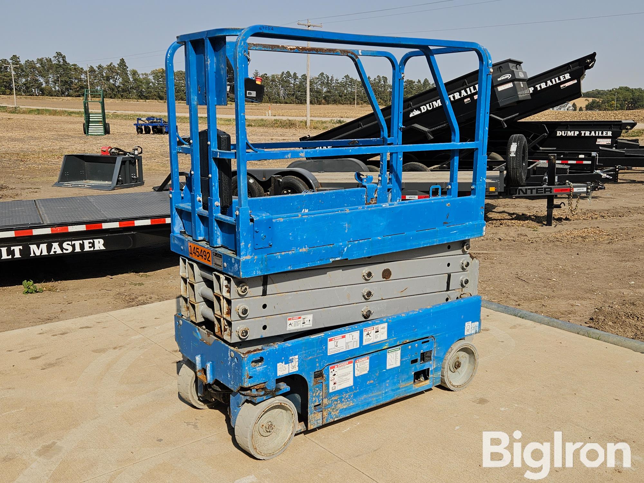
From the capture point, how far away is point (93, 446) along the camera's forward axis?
3.75m

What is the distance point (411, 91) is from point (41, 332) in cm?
5376

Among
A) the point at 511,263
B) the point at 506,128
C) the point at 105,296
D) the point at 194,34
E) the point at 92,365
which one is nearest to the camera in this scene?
the point at 194,34

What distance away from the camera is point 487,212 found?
43.0 ft

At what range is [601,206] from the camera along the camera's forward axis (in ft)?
44.3

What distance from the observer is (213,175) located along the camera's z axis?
141 inches

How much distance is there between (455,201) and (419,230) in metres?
0.39

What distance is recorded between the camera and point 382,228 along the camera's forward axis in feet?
12.6

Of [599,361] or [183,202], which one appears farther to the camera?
[599,361]

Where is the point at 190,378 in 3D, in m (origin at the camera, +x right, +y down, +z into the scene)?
(-0.92, 0.96, 4.16)

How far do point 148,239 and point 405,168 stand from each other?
736cm

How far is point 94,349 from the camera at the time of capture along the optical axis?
5.29 metres

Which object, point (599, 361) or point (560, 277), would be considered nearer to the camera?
point (599, 361)

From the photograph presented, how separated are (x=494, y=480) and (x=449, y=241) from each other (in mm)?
1580

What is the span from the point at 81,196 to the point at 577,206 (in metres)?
10.3

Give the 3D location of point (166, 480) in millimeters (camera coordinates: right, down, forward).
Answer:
(-881, 1358, 3373)

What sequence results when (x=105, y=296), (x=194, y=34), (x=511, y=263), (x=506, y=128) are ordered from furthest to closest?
(x=506, y=128) → (x=511, y=263) → (x=105, y=296) → (x=194, y=34)

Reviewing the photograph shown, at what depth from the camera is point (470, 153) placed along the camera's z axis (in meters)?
14.6

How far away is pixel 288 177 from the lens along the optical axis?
6430 millimetres

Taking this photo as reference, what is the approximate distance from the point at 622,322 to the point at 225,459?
4513 mm

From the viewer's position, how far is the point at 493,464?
3.55m

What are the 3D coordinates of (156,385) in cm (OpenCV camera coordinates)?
(-129, 112, 461)

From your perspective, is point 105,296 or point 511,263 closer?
point 105,296
